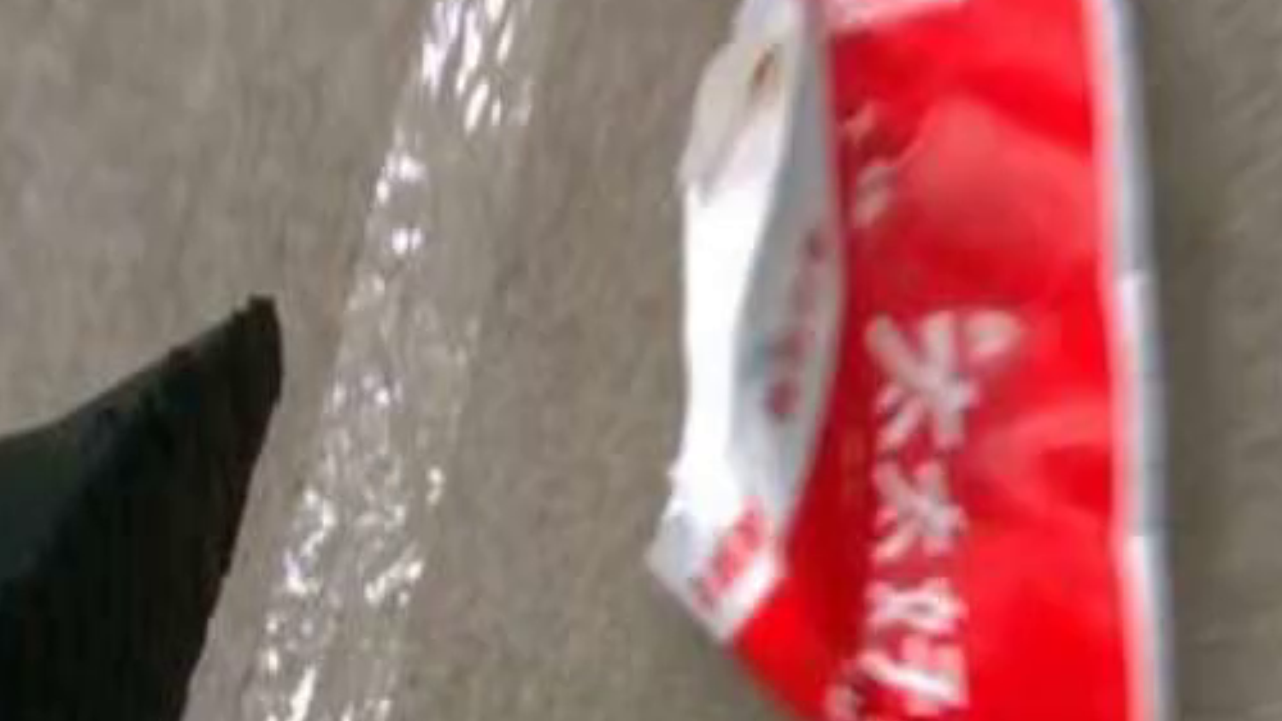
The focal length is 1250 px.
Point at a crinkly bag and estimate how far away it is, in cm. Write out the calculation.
Pixel: (911, 522)
Edge pixels: (688, 388), (1157, 375)
Size in the image = √((1157 - 688)² + (388 - 375)²) = 469 px
Actual size ≈ 9.7 cm
Distance = focal length × actual size / size in the image = 1250 × 9.7 / 469 = 25.9 cm
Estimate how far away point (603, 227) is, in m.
0.324
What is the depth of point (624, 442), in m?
0.309
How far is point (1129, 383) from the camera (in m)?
0.256
